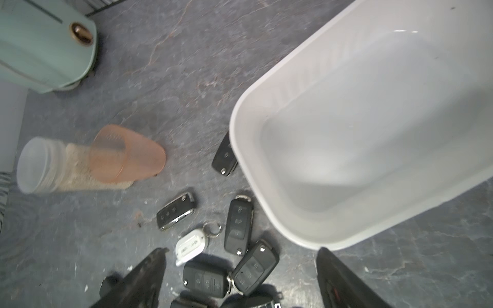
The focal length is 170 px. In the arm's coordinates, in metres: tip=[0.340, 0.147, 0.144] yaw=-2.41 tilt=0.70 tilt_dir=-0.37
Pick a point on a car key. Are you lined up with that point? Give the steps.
Car key: pixel (240, 214)
Where the gripper would land if lowered straight down: (269, 223)
Error right in the image ≈ -0.049 m
Error up in the image ≈ -0.003 m
Image right, in the arm's axes = (cos(yaw), sin(yaw)) = (cos(-2.41), sin(-2.41)) = (-0.744, -0.668)
Image up, in the arm's axes = (-sin(yaw), cos(yaw)) = (0.668, -0.744)
Move = error right × image right + error up × image up = -0.049 × (-0.744, -0.668) + (-0.003) × (0.668, -0.744) = (0.034, 0.035) m
Goal = tip + move = (0.340, 0.147) + (0.034, 0.035) = (0.374, 0.182) m
Length of the move = √(0.034² + 0.035²) = 0.049 m
Lined up (within 0.02 m)? 0.049 ≥ 0.02, so no
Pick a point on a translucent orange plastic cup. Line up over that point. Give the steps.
Translucent orange plastic cup: pixel (125, 156)
Where the gripper would land if lowered straight down: (269, 223)
Error right in the image ≈ -0.178 m
Error up in the image ≈ 0.064 m
Image right, in the arm's axes = (cos(yaw), sin(yaw)) = (cos(-2.41), sin(-2.41)) = (-0.744, -0.668)
Image up, in the arm's axes = (-sin(yaw), cos(yaw)) = (0.668, -0.744)
Move = error right × image right + error up × image up = -0.178 × (-0.744, -0.668) + 0.064 × (0.668, -0.744) = (0.175, 0.071) m
Goal = tip + move = (0.340, 0.147) + (0.175, 0.071) = (0.515, 0.218) m
Length of the move = √(0.175² + 0.071²) = 0.189 m
Lined up before moving (within 0.02 m)? 0.189 ≥ 0.02, so no
